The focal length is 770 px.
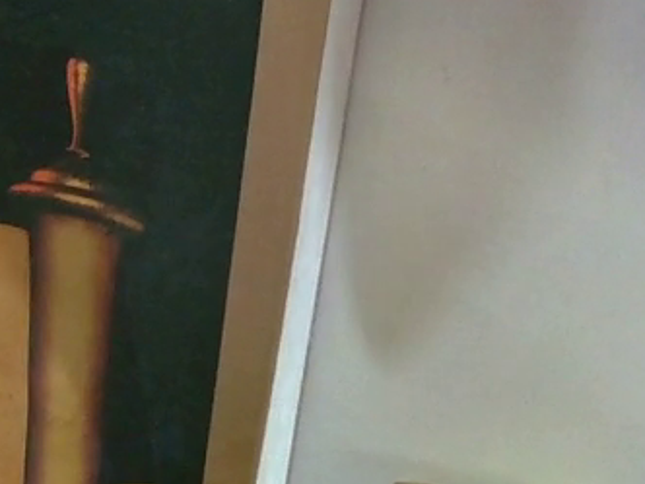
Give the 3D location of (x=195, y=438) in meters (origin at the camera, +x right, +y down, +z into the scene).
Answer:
(-0.015, 0.023, 0.088)

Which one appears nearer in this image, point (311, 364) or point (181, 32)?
point (181, 32)

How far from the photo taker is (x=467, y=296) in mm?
91

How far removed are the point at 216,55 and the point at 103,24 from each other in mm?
13

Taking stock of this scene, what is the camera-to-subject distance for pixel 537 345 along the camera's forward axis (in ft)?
0.295

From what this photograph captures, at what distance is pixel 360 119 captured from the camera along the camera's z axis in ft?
0.293

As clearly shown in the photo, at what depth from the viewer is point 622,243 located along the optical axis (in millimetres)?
85

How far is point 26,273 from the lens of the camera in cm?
9.0

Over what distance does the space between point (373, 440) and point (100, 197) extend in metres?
0.046

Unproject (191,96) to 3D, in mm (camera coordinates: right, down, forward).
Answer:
(-14, -15, 79)

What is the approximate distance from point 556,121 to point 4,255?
0.215 ft

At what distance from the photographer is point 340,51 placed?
80 millimetres

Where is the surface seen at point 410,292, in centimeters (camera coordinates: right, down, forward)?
(1.0, 0.6, 9.3)

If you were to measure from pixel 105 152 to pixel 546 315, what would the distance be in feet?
0.174

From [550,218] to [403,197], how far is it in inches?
0.65

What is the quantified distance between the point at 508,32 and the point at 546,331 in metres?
0.034

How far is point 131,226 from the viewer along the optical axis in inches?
3.31

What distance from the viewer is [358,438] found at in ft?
0.326

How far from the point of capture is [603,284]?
86 millimetres
